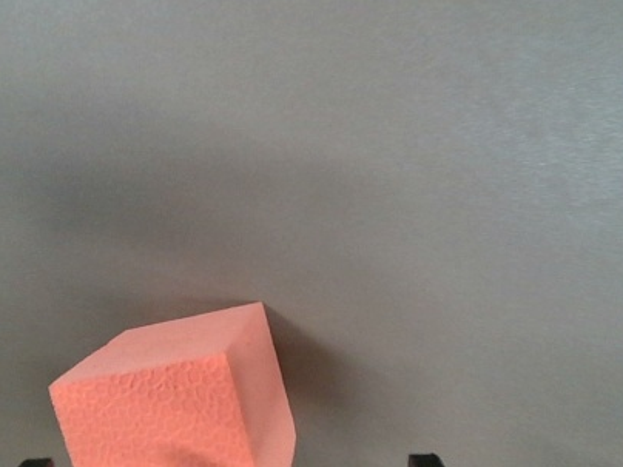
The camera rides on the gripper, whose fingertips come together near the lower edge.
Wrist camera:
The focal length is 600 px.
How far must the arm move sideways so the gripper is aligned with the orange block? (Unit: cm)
left by 1.8 cm
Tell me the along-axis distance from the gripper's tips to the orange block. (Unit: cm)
0.9 cm
